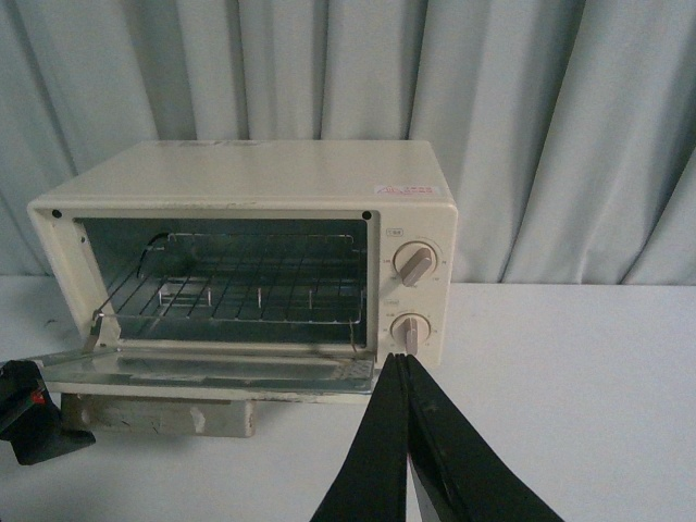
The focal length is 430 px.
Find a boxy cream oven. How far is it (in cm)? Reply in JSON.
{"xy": [306, 244], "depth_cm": 57.3}
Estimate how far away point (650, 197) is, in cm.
54.5
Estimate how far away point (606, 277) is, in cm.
62.8
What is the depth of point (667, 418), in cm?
42.6
